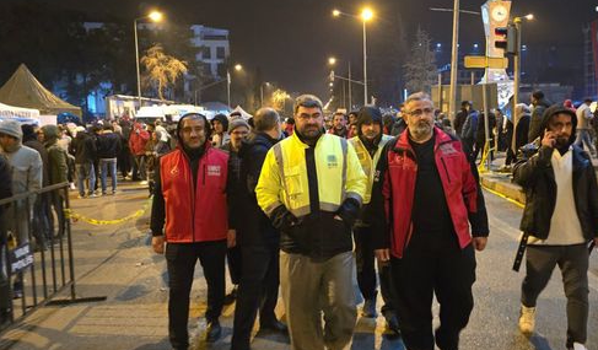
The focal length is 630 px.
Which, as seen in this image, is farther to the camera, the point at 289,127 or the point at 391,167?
the point at 289,127

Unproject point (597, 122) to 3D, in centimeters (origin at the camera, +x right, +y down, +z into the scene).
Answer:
(788, -140, 1618)

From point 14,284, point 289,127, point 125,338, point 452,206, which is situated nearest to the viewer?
point 452,206

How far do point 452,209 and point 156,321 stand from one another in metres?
3.10

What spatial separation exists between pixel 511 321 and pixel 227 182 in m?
2.68

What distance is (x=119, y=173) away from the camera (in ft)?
74.3

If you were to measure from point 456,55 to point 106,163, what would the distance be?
11578 millimetres

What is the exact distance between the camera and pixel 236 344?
179 inches

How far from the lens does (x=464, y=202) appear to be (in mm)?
4122

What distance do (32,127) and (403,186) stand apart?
789 centimetres

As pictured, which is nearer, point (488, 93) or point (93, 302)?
point (93, 302)

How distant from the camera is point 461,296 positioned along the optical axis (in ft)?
13.2

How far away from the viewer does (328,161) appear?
13.1 feet

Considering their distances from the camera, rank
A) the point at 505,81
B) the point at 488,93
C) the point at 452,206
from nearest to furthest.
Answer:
the point at 452,206 < the point at 488,93 < the point at 505,81

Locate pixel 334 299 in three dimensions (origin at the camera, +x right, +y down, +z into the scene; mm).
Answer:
(231, 803, 4018)

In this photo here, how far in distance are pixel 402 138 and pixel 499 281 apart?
10.3 ft

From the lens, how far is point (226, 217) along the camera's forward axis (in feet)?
15.6

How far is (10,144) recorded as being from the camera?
687 cm

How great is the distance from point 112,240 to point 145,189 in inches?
299

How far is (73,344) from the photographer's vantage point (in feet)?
17.0

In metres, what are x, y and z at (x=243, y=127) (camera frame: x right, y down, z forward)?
(-0.56, -0.48, 6.40)

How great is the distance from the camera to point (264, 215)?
453 centimetres
